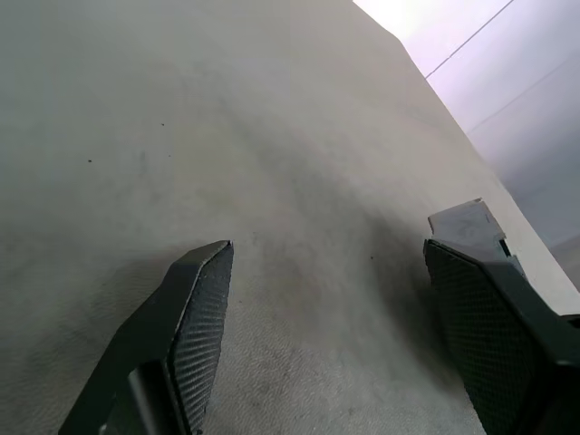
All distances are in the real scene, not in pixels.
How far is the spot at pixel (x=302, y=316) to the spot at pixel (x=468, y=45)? roughly 1060 mm
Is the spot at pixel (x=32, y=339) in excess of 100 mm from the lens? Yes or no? No.
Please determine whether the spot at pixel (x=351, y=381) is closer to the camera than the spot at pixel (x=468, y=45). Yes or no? Yes.
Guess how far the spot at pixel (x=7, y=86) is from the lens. About 93 mm from the camera.
